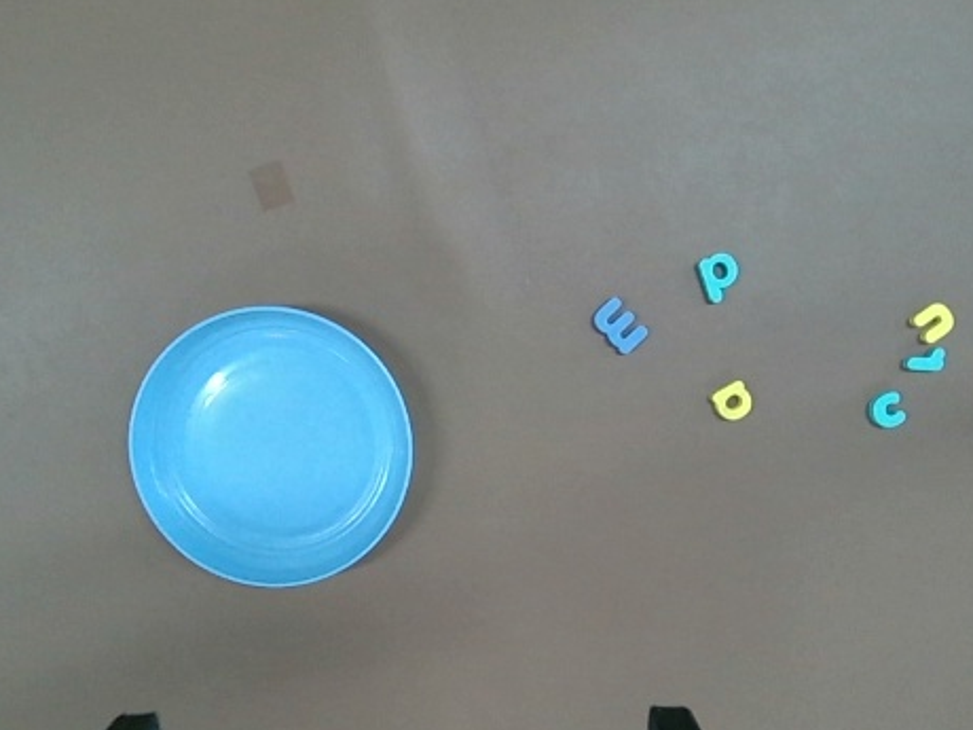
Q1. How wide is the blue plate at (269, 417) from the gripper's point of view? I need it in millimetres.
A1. About 196 millimetres across.

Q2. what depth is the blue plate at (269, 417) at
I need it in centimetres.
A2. 58.6 centimetres.

